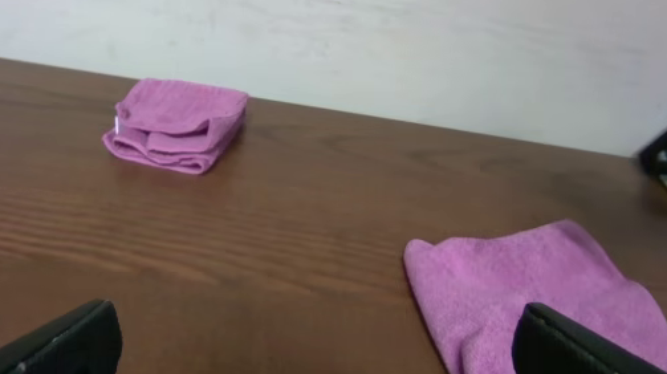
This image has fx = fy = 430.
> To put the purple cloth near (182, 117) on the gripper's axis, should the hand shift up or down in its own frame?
down
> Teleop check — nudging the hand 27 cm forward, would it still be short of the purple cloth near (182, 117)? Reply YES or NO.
YES
